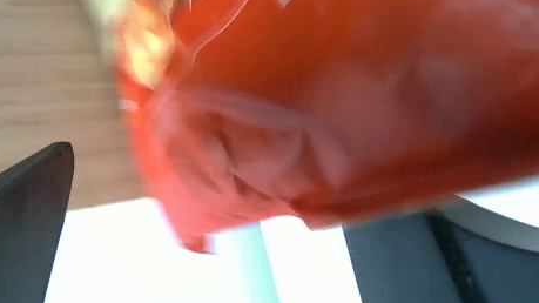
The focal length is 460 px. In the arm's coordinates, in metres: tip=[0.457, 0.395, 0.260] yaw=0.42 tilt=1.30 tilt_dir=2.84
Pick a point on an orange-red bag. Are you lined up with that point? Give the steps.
Orange-red bag: pixel (356, 52)
Going straight down, the gripper lands at: (200, 155)
Offset right in the image ≈ 0.065 m
Offset up in the image ≈ 0.038 m
Image right, in the arm's axes = (cos(yaw), sin(yaw)) = (cos(0.42), sin(0.42)) = (0.913, 0.408)
Image up, in the arm's axes = (-sin(yaw), cos(yaw)) = (-0.408, 0.913)
Move = offset right × image right + offset up × image up = 0.065 × (0.913, 0.408) + 0.038 × (-0.408, 0.913) = (0.044, 0.061) m
Target = tip + move = (0.457, 0.395) + (0.044, 0.061) = (0.501, 0.456) m
Length of the move = √(0.044² + 0.061²) = 0.075 m
Lined up (within 0.02 m)? 0.075 ≥ 0.02, so no
